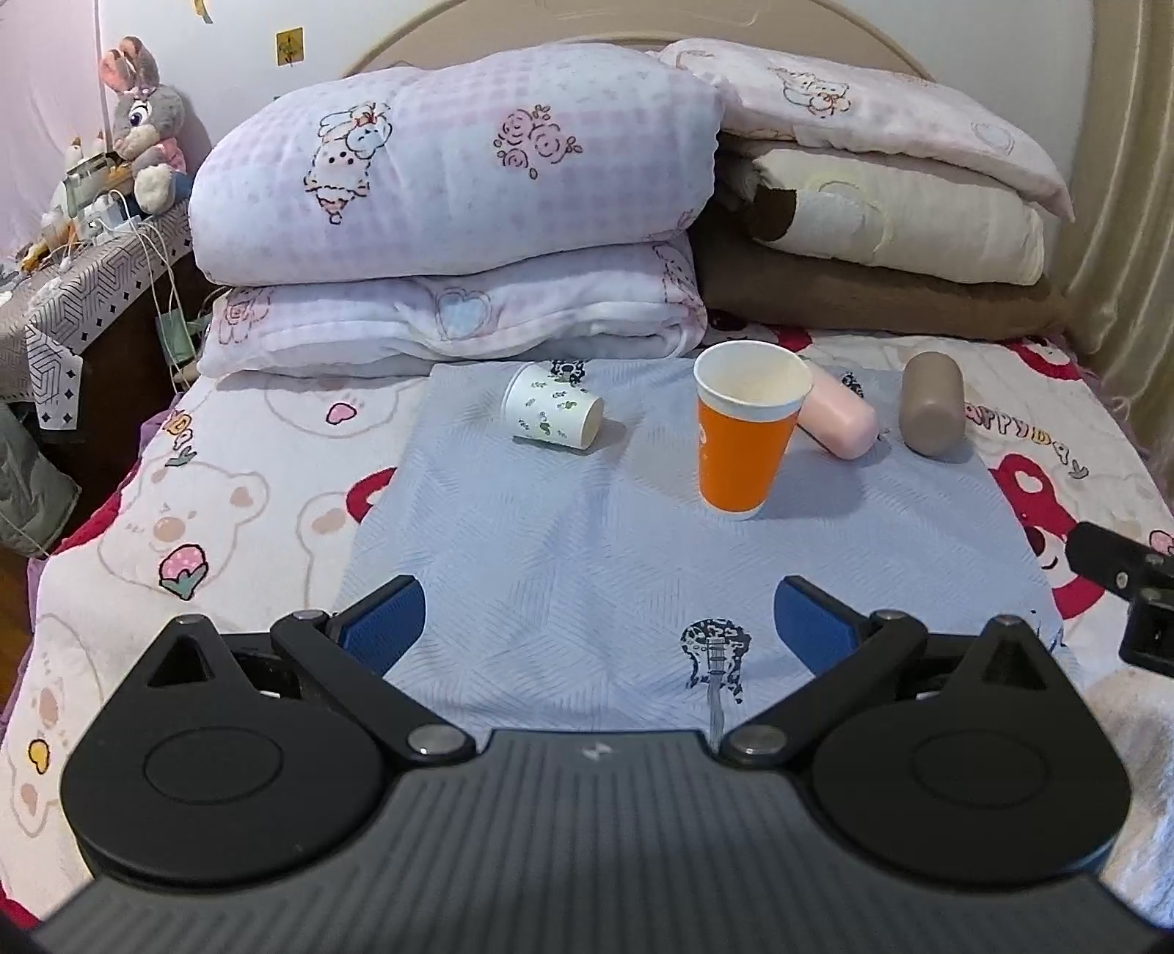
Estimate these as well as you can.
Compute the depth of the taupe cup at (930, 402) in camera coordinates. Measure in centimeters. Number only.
46.1
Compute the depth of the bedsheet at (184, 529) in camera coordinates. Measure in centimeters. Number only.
45.3
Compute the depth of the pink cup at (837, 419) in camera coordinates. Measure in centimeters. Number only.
47.4
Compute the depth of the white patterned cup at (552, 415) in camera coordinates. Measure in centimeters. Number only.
48.7
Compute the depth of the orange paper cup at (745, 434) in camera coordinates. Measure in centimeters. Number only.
37.7
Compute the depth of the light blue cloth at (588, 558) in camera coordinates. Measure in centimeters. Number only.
42.3
